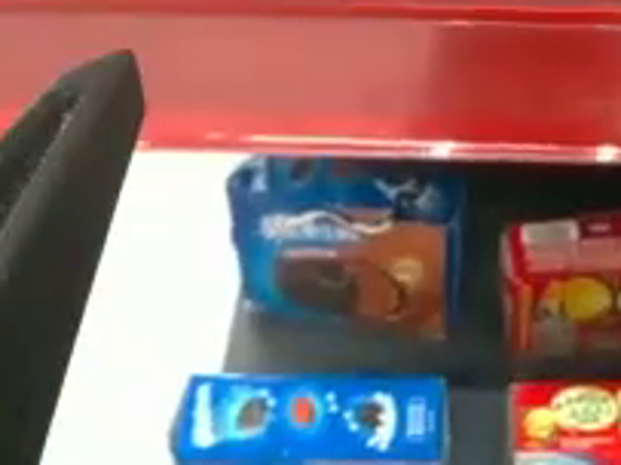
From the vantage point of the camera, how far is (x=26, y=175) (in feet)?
0.352

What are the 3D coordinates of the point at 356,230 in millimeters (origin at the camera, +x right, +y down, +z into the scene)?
(28, -2, 590)

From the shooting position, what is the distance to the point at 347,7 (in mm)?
241

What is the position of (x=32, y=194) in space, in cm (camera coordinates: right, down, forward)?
(-2.7, -0.4, 10.3)

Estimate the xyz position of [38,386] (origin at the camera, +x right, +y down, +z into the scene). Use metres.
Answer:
(-0.026, 0.015, 0.103)

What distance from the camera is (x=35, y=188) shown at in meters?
0.103

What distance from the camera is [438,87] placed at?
0.245 metres

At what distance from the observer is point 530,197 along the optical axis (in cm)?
60.6

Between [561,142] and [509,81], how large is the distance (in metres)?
0.022

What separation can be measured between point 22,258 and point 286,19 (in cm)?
15.7

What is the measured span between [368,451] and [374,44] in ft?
1.010

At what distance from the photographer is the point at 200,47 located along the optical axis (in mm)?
252

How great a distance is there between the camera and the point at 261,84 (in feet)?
0.832

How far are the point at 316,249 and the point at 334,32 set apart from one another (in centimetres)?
37.2

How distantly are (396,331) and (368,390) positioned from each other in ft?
0.386

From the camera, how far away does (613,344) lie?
0.596m

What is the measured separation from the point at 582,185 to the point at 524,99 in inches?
14.84

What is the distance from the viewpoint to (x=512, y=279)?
0.568 metres
